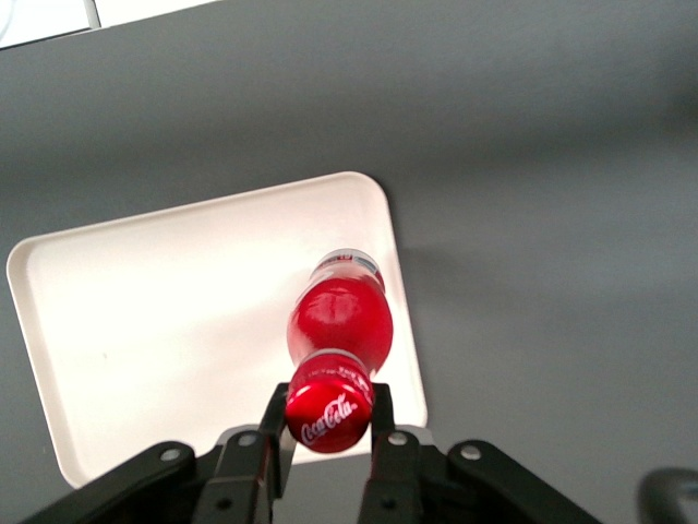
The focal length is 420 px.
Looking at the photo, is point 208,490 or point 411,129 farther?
point 411,129

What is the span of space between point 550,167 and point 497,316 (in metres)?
0.144

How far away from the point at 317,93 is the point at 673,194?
0.336 metres

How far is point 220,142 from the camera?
388mm

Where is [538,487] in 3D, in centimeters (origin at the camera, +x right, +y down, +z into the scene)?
(3.9, 4.7, 8.8)

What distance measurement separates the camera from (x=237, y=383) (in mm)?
410

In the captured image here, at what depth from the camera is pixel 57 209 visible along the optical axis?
15.77 inches

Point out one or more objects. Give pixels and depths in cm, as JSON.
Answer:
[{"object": "bottle", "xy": [338, 321], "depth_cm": 17.5}, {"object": "pale cream tray", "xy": [164, 317], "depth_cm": 40.6}]

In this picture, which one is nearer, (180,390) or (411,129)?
(411,129)

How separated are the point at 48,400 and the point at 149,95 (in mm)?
315

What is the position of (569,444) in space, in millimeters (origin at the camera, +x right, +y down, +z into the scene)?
(210, 177, 405)

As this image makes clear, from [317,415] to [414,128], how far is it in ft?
1.023

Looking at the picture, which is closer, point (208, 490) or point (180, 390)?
point (208, 490)

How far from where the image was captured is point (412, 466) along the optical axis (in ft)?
0.317

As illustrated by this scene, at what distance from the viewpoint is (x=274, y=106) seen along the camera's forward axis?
1.258ft

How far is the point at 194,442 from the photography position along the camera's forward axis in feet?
1.371

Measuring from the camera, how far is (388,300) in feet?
1.303

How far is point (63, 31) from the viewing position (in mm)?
385
